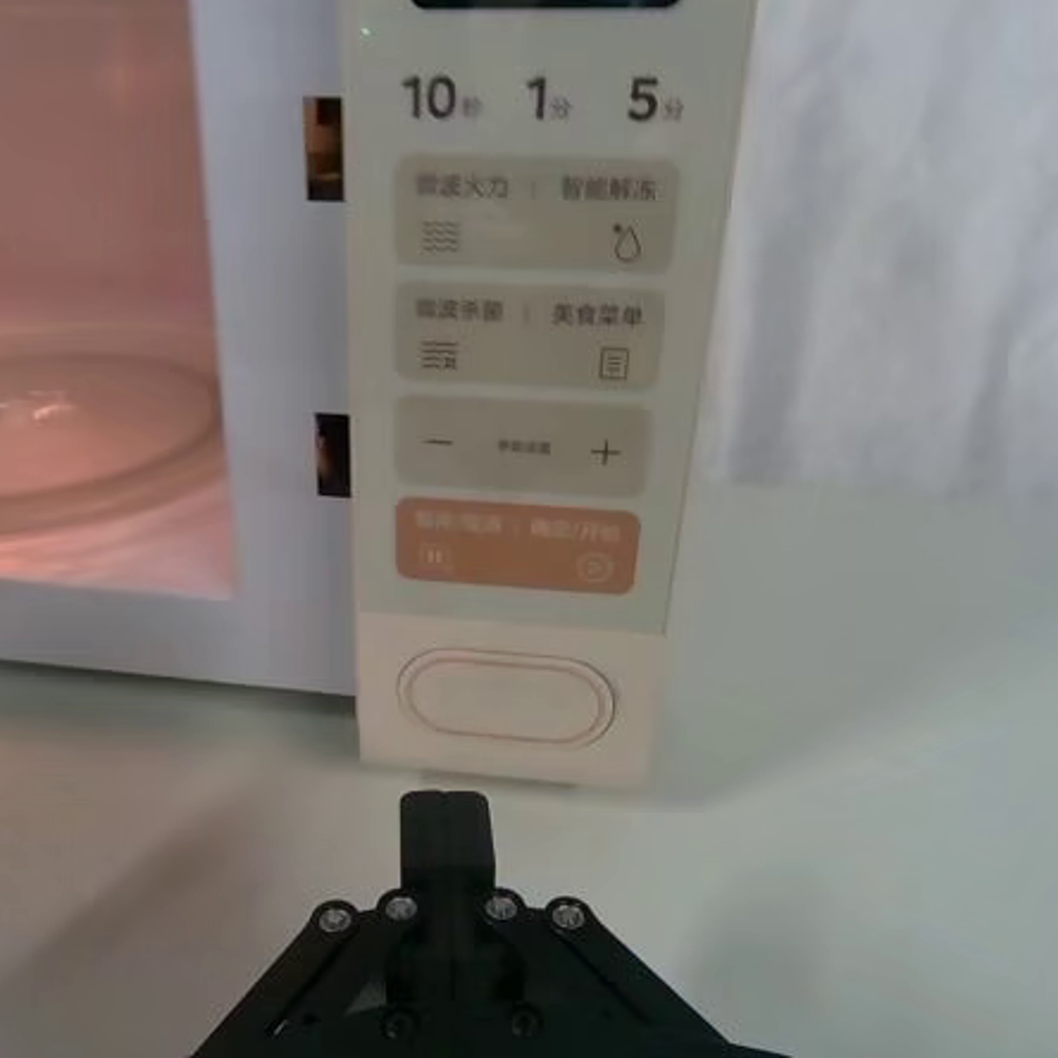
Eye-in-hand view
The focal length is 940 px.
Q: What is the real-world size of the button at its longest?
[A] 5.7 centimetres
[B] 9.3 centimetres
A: A
